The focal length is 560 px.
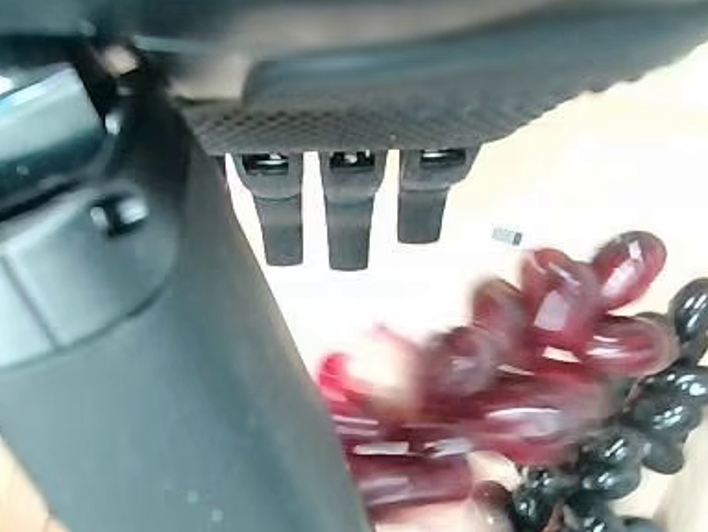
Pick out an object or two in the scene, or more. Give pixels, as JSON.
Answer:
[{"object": "black grapes", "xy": [596, 501]}, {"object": "red grapes", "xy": [507, 353]}]

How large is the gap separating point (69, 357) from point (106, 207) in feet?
0.05

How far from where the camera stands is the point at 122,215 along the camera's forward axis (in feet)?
0.16

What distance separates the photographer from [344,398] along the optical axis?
0.14 meters

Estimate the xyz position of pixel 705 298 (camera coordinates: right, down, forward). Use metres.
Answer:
(0.121, 0.012, 0.213)

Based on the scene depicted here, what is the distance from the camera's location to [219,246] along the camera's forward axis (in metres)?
0.06

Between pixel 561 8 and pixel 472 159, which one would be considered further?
pixel 472 159

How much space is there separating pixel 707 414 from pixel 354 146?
0.637 ft

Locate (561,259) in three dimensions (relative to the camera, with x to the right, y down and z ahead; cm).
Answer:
(6.3, -0.1, 18.4)

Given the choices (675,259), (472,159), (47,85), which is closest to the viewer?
(47,85)

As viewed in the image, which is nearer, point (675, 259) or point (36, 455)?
point (36, 455)

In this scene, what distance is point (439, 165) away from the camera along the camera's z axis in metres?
0.12

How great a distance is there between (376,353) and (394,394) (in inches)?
0.57

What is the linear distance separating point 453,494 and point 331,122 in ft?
0.32

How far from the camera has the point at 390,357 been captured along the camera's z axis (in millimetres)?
155

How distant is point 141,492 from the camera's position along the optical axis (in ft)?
0.19

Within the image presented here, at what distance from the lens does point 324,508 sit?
7.1cm

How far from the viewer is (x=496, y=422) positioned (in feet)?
0.50
